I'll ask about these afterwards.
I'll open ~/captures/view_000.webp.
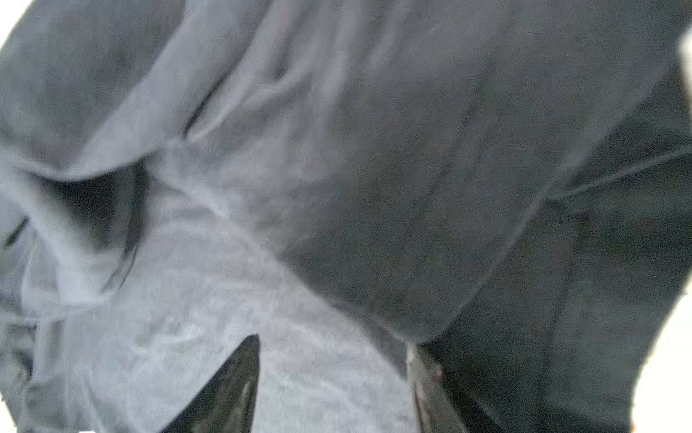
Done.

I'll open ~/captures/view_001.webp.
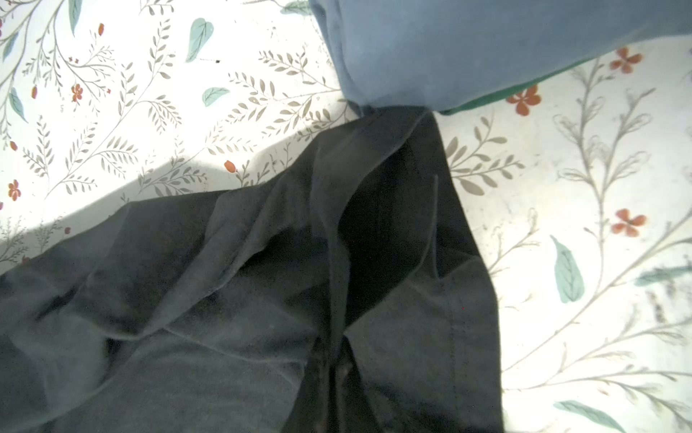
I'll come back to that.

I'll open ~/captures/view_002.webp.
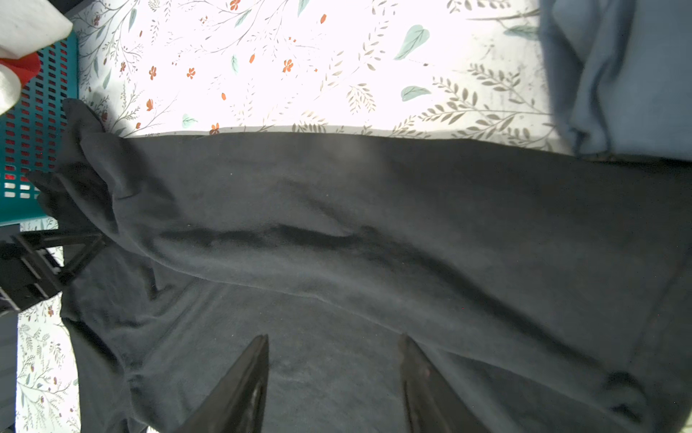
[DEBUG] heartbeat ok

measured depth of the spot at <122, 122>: 34.4 centimeters.
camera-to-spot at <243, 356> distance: 7.9 centimeters.
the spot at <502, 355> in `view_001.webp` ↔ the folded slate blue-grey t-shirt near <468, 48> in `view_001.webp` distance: 15.0 centimeters.
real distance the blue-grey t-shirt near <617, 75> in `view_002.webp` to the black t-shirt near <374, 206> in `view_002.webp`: 14.1 centimeters.
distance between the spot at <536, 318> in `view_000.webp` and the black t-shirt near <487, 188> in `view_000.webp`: 5.0 centimeters.
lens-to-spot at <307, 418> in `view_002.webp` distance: 21.9 centimeters.
